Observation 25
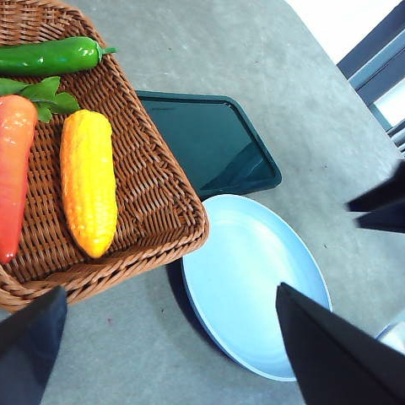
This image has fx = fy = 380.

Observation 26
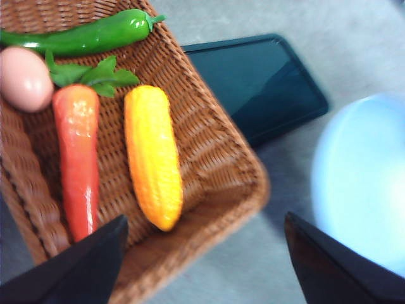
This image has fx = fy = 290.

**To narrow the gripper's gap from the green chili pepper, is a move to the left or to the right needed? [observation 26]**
left

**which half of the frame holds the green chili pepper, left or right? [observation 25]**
left

